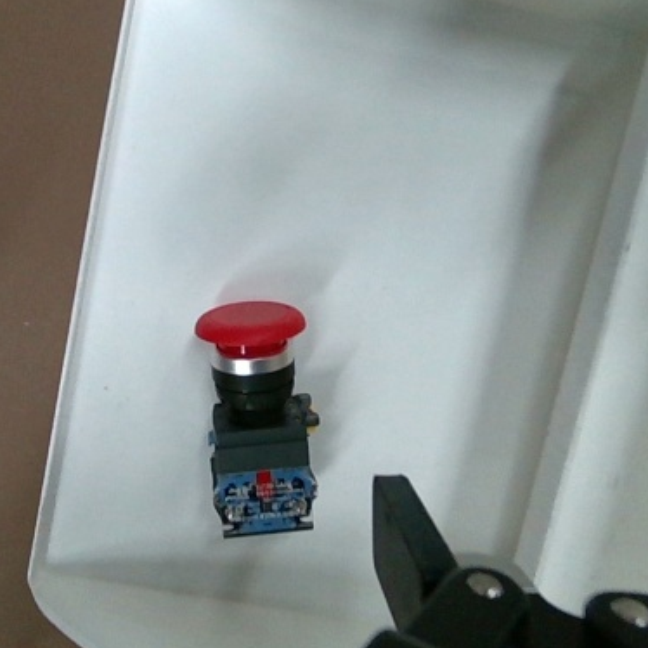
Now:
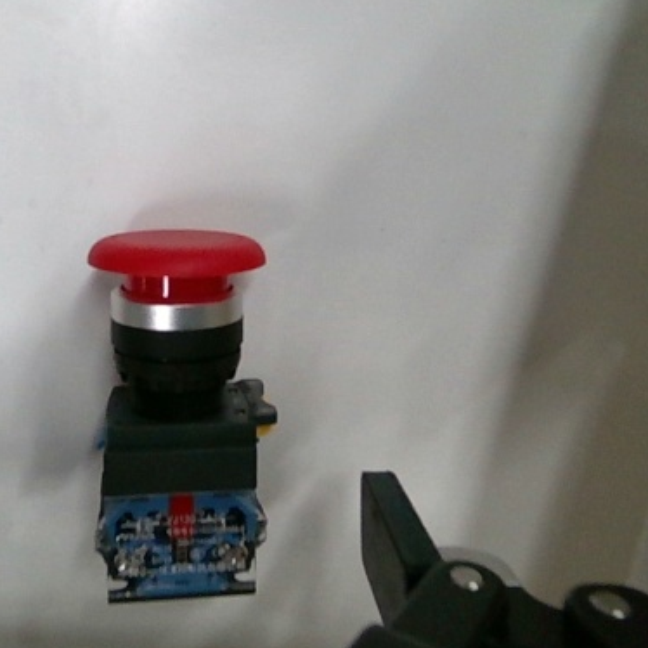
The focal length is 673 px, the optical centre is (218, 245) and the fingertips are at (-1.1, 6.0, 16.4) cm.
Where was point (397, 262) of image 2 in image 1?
[397, 309]
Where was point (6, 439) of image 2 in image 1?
[148, 437]
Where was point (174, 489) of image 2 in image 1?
[258, 468]
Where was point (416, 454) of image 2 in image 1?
[417, 441]
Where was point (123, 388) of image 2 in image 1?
[222, 406]
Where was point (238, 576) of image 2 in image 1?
[302, 518]
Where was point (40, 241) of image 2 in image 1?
[160, 313]
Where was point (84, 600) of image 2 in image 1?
[207, 537]
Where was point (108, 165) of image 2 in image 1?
[200, 261]
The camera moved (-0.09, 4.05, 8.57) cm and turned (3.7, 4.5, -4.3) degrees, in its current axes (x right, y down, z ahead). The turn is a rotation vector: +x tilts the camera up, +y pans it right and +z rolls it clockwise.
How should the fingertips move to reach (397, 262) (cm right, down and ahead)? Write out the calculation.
Match in image 1: (397, 309)
Lens distortion: small
Corrected for the turn = (397, 309) rotated by (-3.7, -4.5, 4.3) degrees = (336, 363)
Parallax in y = 363 - 262 = 101 px
Pixels from centre = 363 - 245 = 118 px
Depth = (focal length · move down - pixels from centre · move ahead) / parallax = (673 · 4.05 - 118 · 8.57) / 101 = (2725.65 - 1011.26) / 101 = 1714.39 / 101 = 17.0 cm
Right of the camera = (x - centre x) · depth / focal length = (397 - 218) · 17.0 / 673 = 4.5 cm
Down from the camera = (y - centre y) · depth / focal length = (262 - 245) · 17.0 / 673 = 0.4 cm
From the fingertips = (right, down, depth) - fingertips = (4.5, 0.4, 17.0) - (-1.1, 6.0, 16.4) = (5.6, -5.6, 0.6) cm
Would the fingertips close on that exact spot? no
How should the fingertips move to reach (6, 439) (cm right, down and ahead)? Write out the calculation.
Match in image 1: (148, 437)
Lens distortion: small
Corrected for the turn = (148, 437) rotated by (-3.7, -4.5, 4.3) degrees = (76, 480)
Parallax in x = 76 - 6 = 70 px
Pixels from centre = 76 - 218 = -142 px
Depth = (focal length · move right - pixels from centre · move ahead) / parallax = (673 · (-0.09) - (-142) · 8.57) / 70 = (-60.57 - (-1216.94)) / 70 = 1156.37 / 70 = 16.5 cm
Right of the camera = (x - centre x) · depth / focal length = (6 - 218) · 16.5 / 673 = -5.2 cm
Down from the camera = (y - centre y) · depth / focal length = (439 - 245) · 16.5 / 673 = 4.8 cm
From the fingertips = (right, down, depth) - fingertips = (-5.2, 4.8, 16.5) - (-1.1, 6.0, 16.4) = (-4.1, -1.2, 0.1) cm
Would the fingertips close on that exact spot? maybe
